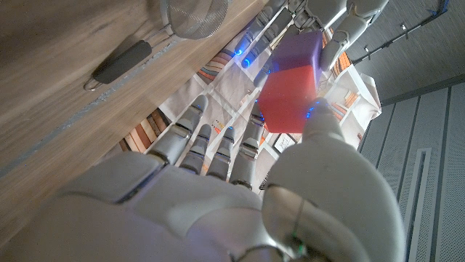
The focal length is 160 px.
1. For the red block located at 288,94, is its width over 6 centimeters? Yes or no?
no
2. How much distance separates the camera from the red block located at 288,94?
About 123 millimeters from the camera.
